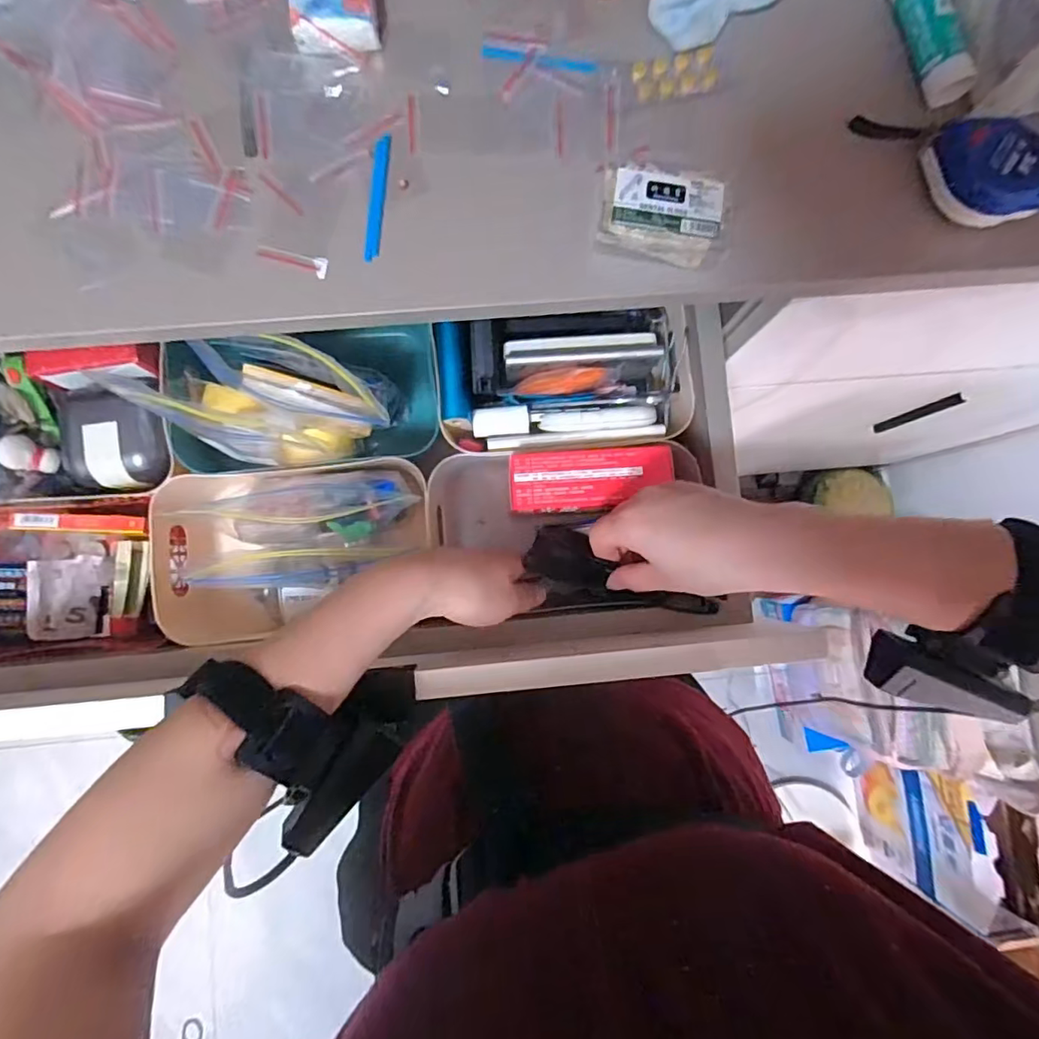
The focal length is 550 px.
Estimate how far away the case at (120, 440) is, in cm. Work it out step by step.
Edge pixels: (61, 442), (167, 442)
Real span ≈ 8.1 cm
Span in the image = 167 − 61 = 106 px
Distance = focal length × real span ÷ span in the image = 550 × 8.1 ÷ 106 = 42.0 cm
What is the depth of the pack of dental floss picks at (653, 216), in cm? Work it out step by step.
Edge pixels: (602, 208), (722, 227)
Real span ≈ 7.2 cm
Span in the image = √((722 − 602)² + (227 − 208)²) = 121 px
Distance = focal length × real span ÷ span in the image = 550 × 7.2 ÷ 121 = 32.7 cm
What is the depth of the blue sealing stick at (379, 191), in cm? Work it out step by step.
Edge pixels: (383, 136), (371, 262)
Real span ≈ 7.7 cm
Span in the image = √((383 − 371)² + (262 − 136)²) = 127 px
Distance = focal length × real span ÷ span in the image = 550 × 7.7 ÷ 127 = 33.3 cm
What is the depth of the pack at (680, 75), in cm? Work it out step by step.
Edge pixels: (632, 85), (718, 67)
Real span ≈ 5.5 cm
Span in the image = √((718 − 632)² + (85 − 67)²) = 88 px
Distance = focal length × real span ÷ span in the image = 550 × 5.5 ÷ 88 = 34.4 cm
